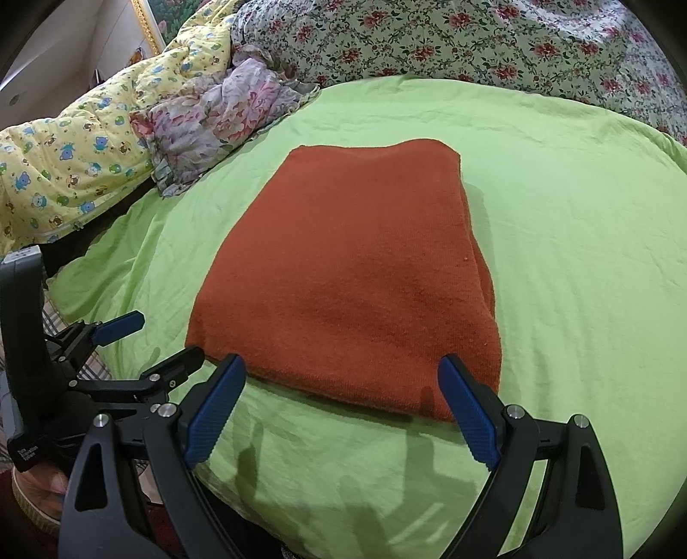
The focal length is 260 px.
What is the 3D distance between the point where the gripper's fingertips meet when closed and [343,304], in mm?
40

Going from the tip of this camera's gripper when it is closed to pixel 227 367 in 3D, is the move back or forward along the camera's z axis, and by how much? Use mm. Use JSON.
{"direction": "back", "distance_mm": 32}

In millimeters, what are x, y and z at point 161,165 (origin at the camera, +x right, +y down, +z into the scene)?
(-390, -254, 427)

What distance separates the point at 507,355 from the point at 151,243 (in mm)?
482

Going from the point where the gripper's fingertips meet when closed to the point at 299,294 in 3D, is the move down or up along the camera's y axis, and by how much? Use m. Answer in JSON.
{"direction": "up", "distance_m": 0.030}

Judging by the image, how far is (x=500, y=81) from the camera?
333mm

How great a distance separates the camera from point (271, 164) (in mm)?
398

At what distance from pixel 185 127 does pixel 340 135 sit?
33.3cm

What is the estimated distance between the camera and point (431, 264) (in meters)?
0.155

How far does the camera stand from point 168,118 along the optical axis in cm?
38.3

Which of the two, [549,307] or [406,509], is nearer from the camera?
[406,509]

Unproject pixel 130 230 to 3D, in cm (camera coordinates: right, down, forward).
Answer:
(-41.6, -10.6, 38.9)

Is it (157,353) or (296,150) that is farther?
(296,150)

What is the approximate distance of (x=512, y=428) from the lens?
6.0 centimetres

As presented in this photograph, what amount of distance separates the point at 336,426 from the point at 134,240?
0.467 metres

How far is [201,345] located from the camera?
0.196 meters

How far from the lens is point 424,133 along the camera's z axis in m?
0.335

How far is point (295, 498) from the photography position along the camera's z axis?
0.126 m

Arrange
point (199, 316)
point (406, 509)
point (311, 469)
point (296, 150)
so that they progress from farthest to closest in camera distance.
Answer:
point (296, 150), point (199, 316), point (311, 469), point (406, 509)

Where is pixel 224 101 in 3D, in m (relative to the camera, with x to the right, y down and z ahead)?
(-0.256, -0.394, 0.430)

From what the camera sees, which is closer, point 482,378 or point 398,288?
point 482,378

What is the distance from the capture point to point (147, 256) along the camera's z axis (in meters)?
0.331

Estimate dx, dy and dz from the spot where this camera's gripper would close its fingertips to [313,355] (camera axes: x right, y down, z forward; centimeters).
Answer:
(-1.9, 0.5, 2.4)

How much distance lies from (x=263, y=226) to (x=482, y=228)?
0.200 metres

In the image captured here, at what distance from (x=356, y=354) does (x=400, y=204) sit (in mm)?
117

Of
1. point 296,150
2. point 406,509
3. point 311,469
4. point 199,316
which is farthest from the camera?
point 296,150

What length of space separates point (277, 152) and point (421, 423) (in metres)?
0.450
